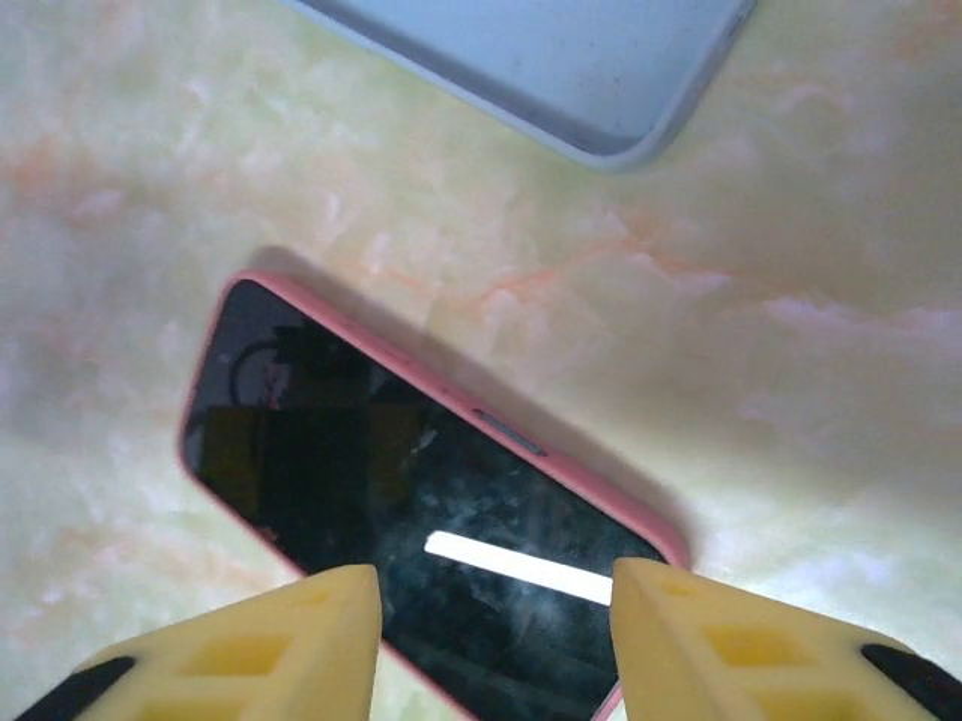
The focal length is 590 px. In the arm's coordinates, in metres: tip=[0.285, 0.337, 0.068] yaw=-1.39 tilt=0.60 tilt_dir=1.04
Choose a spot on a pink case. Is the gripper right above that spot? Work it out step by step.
Pink case: pixel (626, 509)
Going straight down, the gripper lands at: (584, 511)
Offset right in the picture ~ 0.009 m
Offset up in the picture ~ 0.000 m
Picture right, in the arm's axes = (cos(yaw), sin(yaw)) = (cos(-1.39), sin(-1.39)) = (0.180, -0.984)
Picture up, in the arm's axes = (-sin(yaw), cos(yaw)) = (0.984, 0.180)
Move = offset right * picture right + offset up * picture up = 0.009 * (0.180, -0.984) + 0.000 * (0.984, 0.180) = (0.002, -0.009) m
Goal = tip + move = (0.285, 0.337) + (0.002, -0.009) = (0.287, 0.328) m
Distance to move = sqrt(0.002**2 + (-0.009)**2) = 0.009 m
Lined up (within 0.02 m)? 0.009 < 0.02, so yes
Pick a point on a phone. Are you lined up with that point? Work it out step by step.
Phone: pixel (341, 449)
Going straight down, the gripper lands at: (584, 511)
Offset right in the picture ~ -0.067 m
Offset up in the picture ~ 0.010 m
Picture right, in the arm's axes = (cos(yaw), sin(yaw)) = (cos(-1.39), sin(-1.39)) = (0.180, -0.984)
Picture up, in the arm's axes = (-sin(yaw), cos(yaw)) = (0.984, 0.180)
Move = offset right * picture right + offset up * picture up = -0.067 * (0.180, -0.984) + 0.010 * (0.984, 0.180) = (-0.002, 0.068) m
Goal = tip + move = (0.285, 0.337) + (-0.002, 0.068) = (0.283, 0.405) m
Distance to move = sqrt((-0.002)**2 + 0.068**2) = 0.068 m
Lined up (within 0.02 m)? 0.068 >= 0.02, so no
